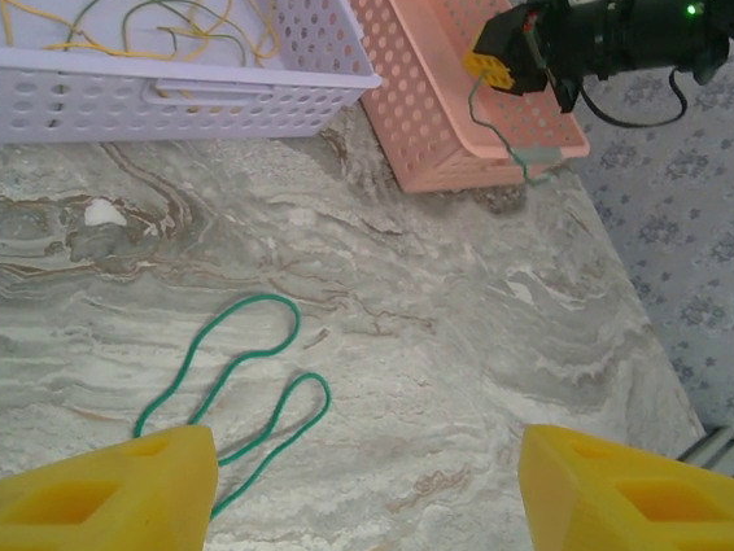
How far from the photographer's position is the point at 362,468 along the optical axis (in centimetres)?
31.7

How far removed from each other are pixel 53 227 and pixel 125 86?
8.5 cm

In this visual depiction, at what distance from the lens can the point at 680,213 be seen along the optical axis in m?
0.645

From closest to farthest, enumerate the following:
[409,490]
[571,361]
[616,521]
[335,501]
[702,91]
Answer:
[616,521], [335,501], [409,490], [571,361], [702,91]

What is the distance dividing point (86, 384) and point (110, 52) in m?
0.217

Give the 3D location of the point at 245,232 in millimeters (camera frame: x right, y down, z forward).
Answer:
(-80, -28, 336)

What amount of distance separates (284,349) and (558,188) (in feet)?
1.443

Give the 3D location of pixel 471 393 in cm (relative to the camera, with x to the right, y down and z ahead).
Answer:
(8.0, 9.1, 39.6)

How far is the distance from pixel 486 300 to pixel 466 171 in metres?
0.114

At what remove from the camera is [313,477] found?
0.972 ft

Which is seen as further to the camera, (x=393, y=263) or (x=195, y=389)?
(x=393, y=263)

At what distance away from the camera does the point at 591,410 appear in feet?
1.566

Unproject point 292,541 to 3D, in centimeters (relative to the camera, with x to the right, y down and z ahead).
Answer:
(-4.0, 14.3, 27.5)

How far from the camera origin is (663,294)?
67.0 cm

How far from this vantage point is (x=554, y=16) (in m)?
0.393

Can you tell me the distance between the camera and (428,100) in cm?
39.6

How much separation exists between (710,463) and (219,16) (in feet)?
2.187

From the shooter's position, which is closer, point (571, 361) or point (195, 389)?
point (195, 389)

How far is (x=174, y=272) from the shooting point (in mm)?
297

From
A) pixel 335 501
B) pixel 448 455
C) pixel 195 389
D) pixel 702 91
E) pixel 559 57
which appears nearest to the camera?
pixel 195 389

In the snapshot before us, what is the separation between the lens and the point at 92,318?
0.261 m

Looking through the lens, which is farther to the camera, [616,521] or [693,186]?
[693,186]

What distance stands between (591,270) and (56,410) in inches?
21.11
